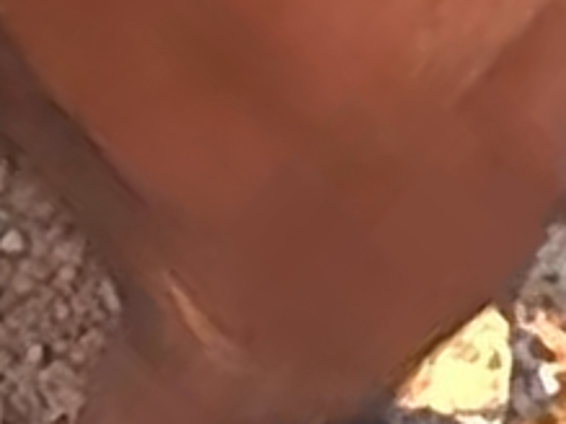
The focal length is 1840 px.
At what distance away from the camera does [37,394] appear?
629mm

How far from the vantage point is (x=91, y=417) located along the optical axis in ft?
1.628

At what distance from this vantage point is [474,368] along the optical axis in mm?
638

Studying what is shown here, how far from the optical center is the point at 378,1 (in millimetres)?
176

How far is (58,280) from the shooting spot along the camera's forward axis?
650mm

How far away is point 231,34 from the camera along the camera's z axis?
0.180 metres

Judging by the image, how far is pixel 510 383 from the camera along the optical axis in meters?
0.648

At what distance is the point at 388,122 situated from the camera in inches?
7.64
